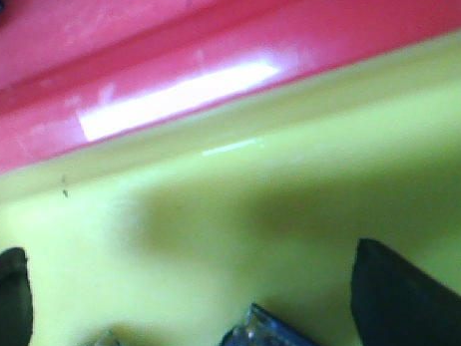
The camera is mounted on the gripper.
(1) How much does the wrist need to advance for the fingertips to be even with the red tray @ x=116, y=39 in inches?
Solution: Around 1.6 inches
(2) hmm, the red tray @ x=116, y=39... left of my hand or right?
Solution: Left
